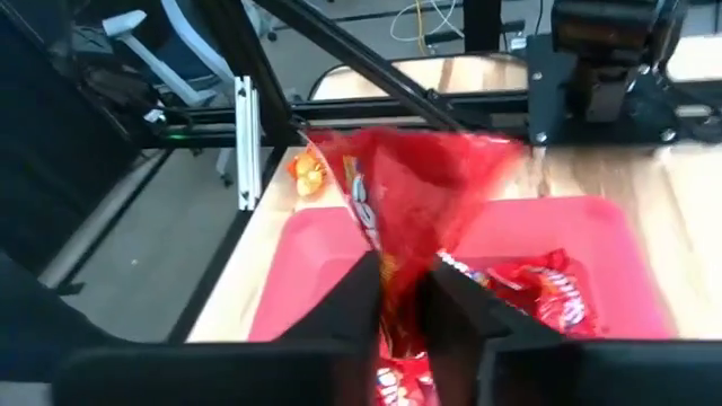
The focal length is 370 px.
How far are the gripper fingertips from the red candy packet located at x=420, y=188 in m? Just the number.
0.028
